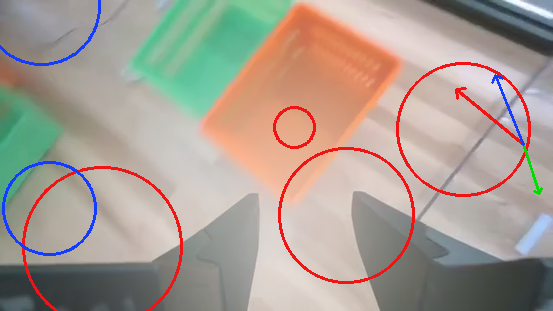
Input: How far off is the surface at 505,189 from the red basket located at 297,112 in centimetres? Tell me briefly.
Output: Straight line: 21.5 centimeters.
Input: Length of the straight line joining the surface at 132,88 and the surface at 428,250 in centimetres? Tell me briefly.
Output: My estimate is 39.2 centimeters.
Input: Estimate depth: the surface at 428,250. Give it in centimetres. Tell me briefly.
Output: Maybe 6.2 centimeters.
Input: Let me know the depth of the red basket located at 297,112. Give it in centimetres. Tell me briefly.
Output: I'd say 30.8 centimeters.
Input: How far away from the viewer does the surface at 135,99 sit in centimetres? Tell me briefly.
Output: It's about 35.8 centimeters away.
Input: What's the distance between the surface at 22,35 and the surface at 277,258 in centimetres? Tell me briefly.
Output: The distance is about 49.9 centimeters.
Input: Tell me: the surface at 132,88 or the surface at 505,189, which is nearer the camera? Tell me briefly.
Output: Closer: the surface at 505,189
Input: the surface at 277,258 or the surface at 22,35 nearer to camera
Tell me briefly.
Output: Closer: the surface at 277,258
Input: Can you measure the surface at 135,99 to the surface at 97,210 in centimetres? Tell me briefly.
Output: About 14.4 centimeters apart.
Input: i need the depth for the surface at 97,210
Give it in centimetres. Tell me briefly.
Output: I'd estimate 33.7 centimeters.
